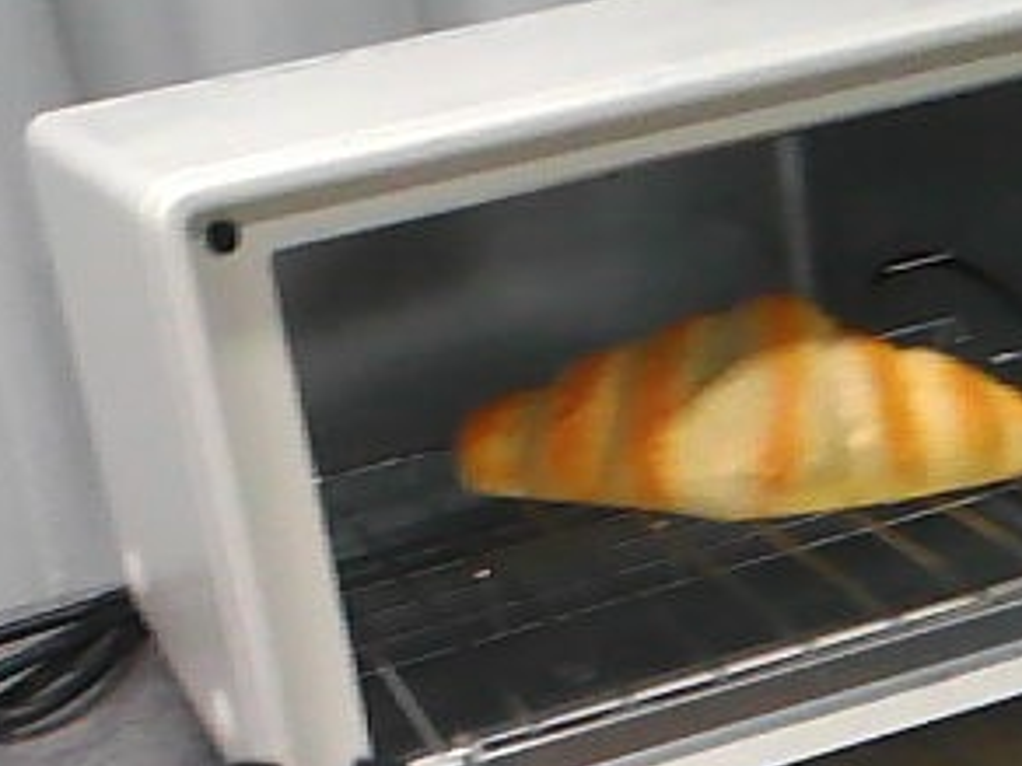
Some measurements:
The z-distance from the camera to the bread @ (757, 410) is 17.4 inches.
